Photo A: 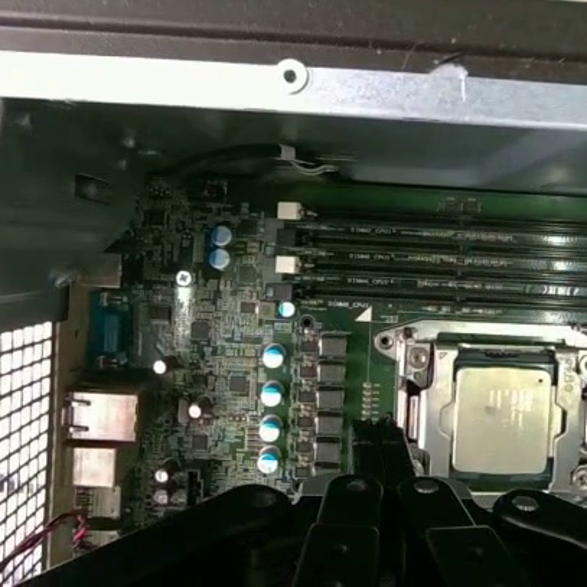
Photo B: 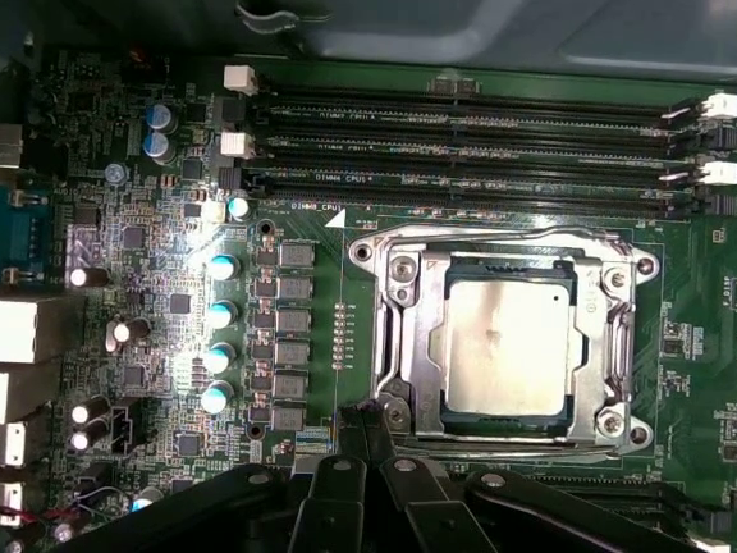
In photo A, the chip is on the right.
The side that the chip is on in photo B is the left.
